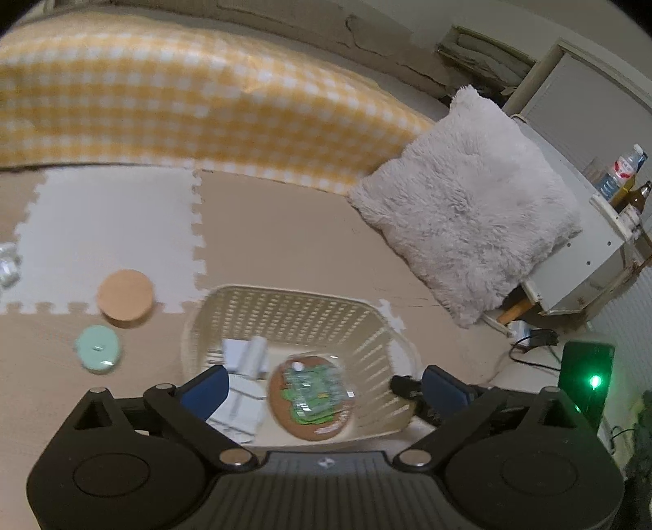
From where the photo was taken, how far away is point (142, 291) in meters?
0.291

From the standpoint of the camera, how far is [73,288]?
26.5 centimetres

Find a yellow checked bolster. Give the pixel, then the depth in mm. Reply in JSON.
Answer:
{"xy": [162, 109], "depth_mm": 349}

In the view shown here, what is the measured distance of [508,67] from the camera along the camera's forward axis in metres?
1.123

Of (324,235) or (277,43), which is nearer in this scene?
(324,235)

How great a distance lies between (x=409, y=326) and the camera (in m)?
0.479

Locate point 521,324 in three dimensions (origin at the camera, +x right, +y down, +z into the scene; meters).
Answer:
(0.467, 0.065, 0.612)

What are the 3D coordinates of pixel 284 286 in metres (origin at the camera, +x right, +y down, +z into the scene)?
(-0.055, -0.015, 0.412)

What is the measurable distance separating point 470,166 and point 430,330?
29.9cm

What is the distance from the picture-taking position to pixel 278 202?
0.519 m

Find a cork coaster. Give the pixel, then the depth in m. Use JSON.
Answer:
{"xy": [125, 293], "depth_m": 0.280}

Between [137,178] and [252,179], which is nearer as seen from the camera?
[137,178]

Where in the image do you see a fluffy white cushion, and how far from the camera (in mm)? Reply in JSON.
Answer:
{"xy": [468, 220], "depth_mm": 475}

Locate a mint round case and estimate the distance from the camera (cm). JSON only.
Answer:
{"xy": [97, 348], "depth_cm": 23.7}

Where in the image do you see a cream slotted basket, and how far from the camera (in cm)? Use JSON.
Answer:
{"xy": [285, 304], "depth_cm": 29.0}

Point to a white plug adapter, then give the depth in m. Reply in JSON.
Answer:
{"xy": [234, 350], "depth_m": 0.293}

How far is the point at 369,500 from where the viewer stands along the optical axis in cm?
4.8

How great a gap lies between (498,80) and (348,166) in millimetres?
1474

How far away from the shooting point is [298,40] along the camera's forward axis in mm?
1083

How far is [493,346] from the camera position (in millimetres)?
568

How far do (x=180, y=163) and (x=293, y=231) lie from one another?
243mm

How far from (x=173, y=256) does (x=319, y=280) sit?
21.0cm

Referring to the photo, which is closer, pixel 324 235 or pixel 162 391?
pixel 162 391
